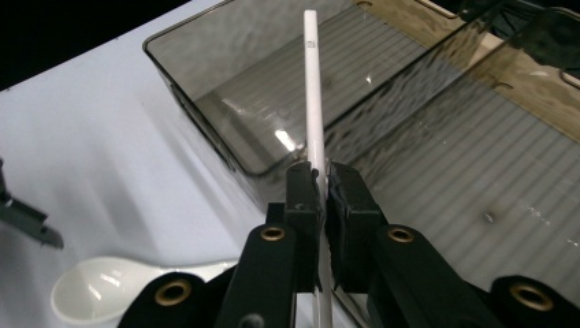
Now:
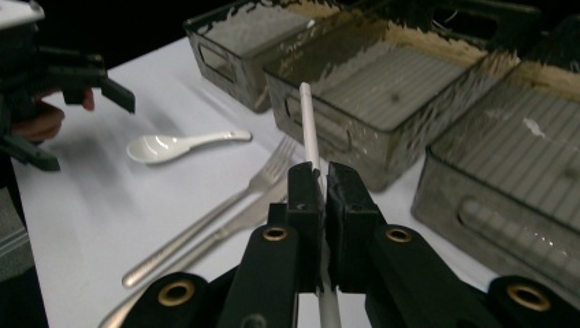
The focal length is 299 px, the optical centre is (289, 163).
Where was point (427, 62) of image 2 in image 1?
[538, 135]
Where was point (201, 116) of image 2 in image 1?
[180, 205]
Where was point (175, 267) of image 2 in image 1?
out of view
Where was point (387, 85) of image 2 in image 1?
[475, 182]
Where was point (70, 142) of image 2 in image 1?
out of view
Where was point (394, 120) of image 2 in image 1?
[489, 272]
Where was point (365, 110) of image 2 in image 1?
[441, 237]
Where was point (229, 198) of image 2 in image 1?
out of view
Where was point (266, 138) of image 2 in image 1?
hidden
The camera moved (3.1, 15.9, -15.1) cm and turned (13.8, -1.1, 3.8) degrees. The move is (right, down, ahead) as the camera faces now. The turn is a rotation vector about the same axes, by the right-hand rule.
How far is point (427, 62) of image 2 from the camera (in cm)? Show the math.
In image 1: (538, 135)
Lens distortion: small
Without the rotation = (538, 135) rotated by (-13.8, 1.1, -3.8) degrees = (548, 190)
Disparity in y = 190 - 62 = 128 px
Pixels from centre = 190 - 163 = 27 px
Depth = (focal length * move down - pixels from centre * move ahead) / disparity = (299 * 15.9 - 27 * (-15.1)) / 128 = (4754.1 - (-407.7)) / 128 = 5161.8 / 128 = 40.3 cm
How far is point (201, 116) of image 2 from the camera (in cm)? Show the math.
In image 1: (180, 205)
Lens distortion: small
Without the rotation = (180, 205) rotated by (-13.8, 1.1, -3.8) degrees = (185, 290)
Disparity in y = 290 - 116 = 174 px
Pixels from centre = 290 - 163 = 127 px
Depth = (focal length * move down - pixels from centre * move ahead) / disparity = (299 * 15.9 - 127 * (-15.1)) / 174 = (4754.1 - (-1917.7)) / 174 = 6671.8 / 174 = 38.3 cm
